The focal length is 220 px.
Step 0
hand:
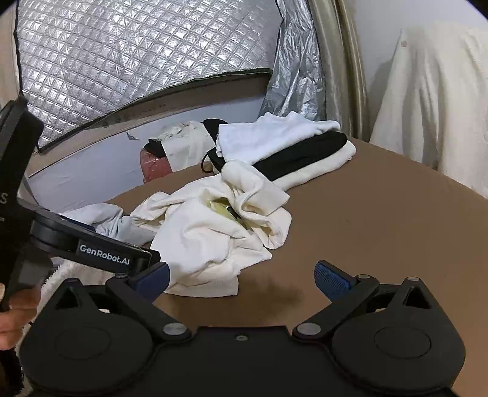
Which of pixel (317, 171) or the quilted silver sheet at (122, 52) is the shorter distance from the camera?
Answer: Pixel (317, 171) is in front.
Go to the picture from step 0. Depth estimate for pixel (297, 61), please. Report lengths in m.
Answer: Roughly 1.167 m from the viewpoint.
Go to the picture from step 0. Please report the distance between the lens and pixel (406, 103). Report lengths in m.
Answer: Roughly 0.710 m from the viewpoint.
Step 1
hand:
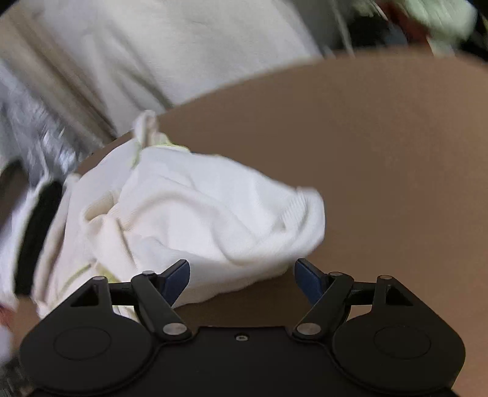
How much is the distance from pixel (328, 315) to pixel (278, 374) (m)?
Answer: Close to 0.029 m.
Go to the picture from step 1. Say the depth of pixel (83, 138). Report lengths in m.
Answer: I'd estimate 1.064 m.
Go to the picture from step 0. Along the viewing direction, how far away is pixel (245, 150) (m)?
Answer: Somewhere near 0.581 m.
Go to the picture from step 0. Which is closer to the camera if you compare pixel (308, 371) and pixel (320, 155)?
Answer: Pretty sure it's pixel (308, 371).
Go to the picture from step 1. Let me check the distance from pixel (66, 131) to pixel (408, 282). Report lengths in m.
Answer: 1.559 m or so.
